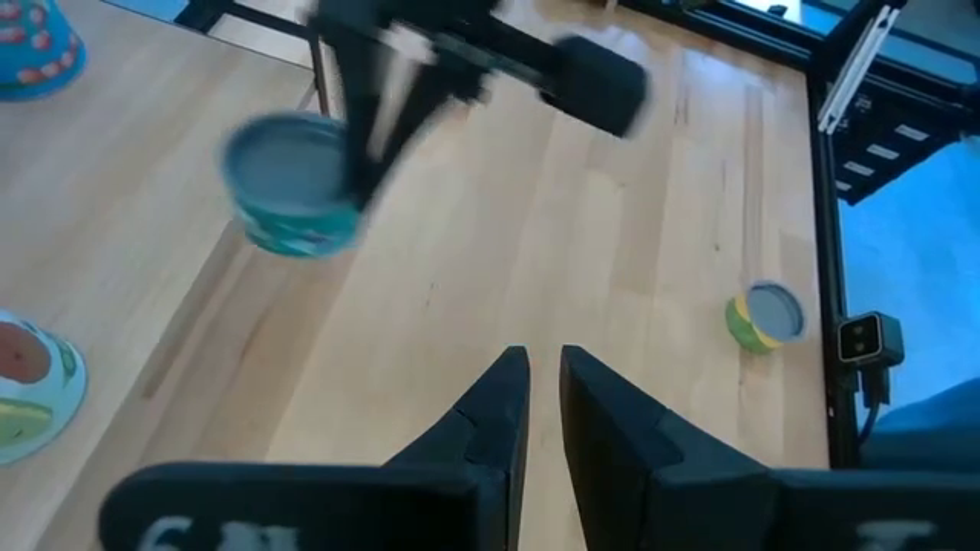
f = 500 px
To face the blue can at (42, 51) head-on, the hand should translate 11 inches to the left and 3 inches up.
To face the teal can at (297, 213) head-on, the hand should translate 4 inches to the left and 0 inches up.
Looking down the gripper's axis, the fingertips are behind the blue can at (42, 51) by 8 inches.
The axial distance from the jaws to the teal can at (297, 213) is 4 inches.
